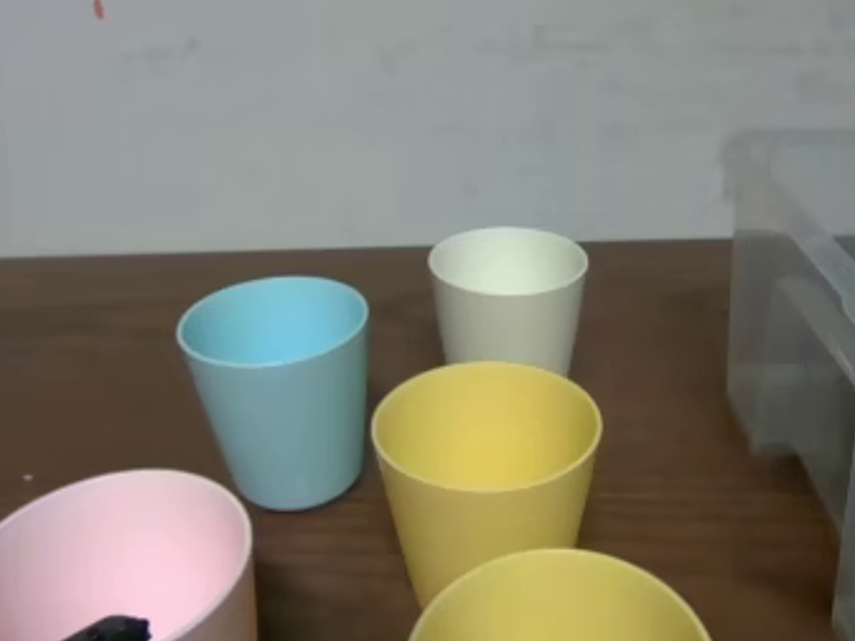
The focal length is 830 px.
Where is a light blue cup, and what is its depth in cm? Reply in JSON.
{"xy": [276, 334], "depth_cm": 36.5}
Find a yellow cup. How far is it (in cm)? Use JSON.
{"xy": [484, 428], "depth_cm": 31.8}
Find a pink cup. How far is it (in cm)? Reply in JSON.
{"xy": [133, 540], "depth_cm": 25.9}
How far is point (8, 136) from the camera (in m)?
0.535
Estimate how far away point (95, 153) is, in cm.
54.6
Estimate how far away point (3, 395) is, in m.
0.431
